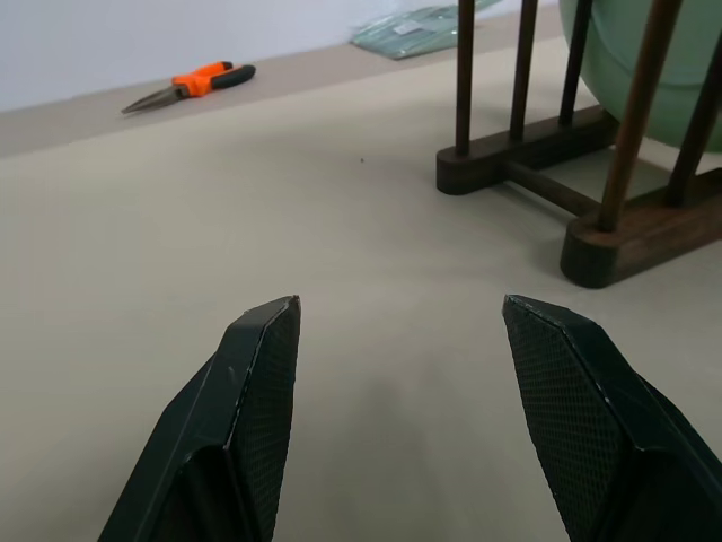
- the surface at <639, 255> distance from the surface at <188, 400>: 0.176 meters.
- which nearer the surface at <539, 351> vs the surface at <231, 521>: The surface at <231, 521>.
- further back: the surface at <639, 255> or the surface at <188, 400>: The surface at <639, 255>.
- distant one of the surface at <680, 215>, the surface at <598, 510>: The surface at <680, 215>.
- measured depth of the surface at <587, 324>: 0.077 meters.
